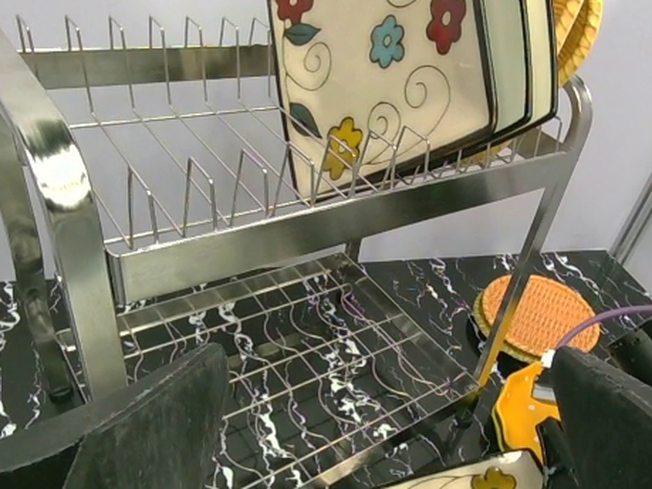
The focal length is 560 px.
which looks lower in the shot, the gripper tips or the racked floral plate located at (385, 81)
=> In the shot, the gripper tips appear lower than the racked floral plate located at (385, 81).
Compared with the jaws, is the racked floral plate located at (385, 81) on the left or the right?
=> Easy: left.
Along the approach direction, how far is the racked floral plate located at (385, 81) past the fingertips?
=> 29.3 centimeters along the approach axis.
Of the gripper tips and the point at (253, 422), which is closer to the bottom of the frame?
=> The point at (253, 422) is nearer the bottom of the frame than the gripper tips.
